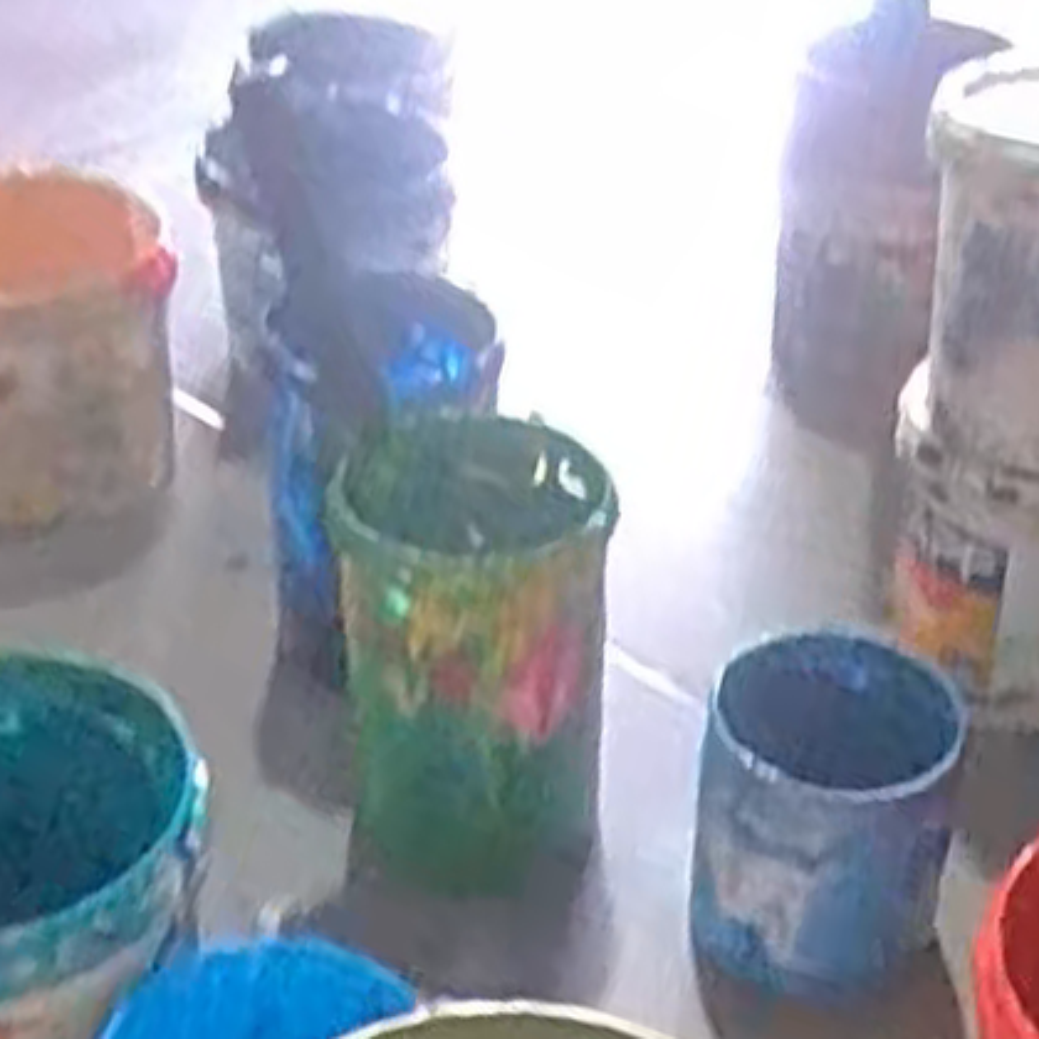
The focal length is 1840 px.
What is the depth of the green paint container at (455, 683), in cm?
67.3
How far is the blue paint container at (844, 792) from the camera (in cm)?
64.5
